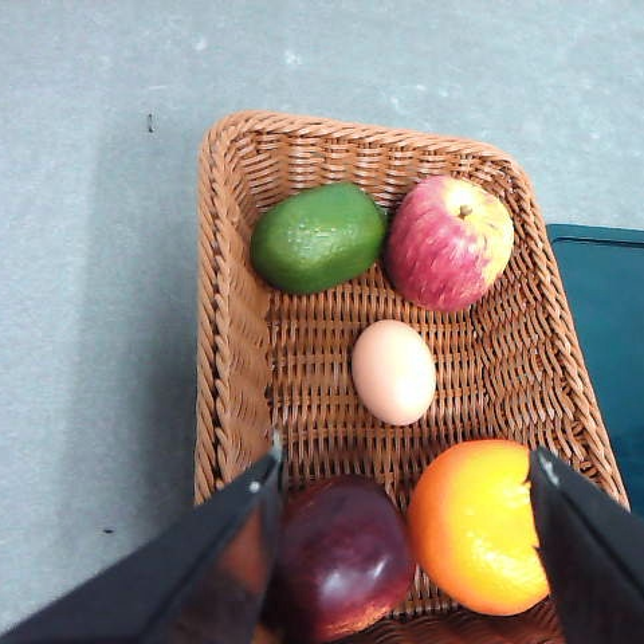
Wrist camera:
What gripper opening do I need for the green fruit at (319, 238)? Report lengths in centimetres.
5.1 cm
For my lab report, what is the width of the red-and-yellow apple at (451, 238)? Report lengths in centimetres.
6.8 cm
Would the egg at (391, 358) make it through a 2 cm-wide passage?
no
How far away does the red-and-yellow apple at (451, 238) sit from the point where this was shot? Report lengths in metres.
0.324 m
